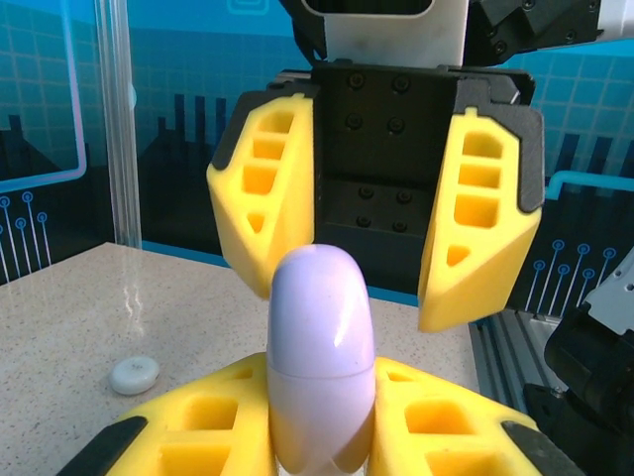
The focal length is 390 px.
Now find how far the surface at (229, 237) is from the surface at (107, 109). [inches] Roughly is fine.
It comes to 30in.
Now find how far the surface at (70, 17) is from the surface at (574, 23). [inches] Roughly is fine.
It comes to 29in.
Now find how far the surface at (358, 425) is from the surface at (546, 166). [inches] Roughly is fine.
It comes to 25in.
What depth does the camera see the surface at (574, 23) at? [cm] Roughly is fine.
I'd estimate 20cm.
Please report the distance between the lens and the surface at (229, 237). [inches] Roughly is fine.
Maybe 4in.
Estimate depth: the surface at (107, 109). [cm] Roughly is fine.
Somewhere near 72cm.
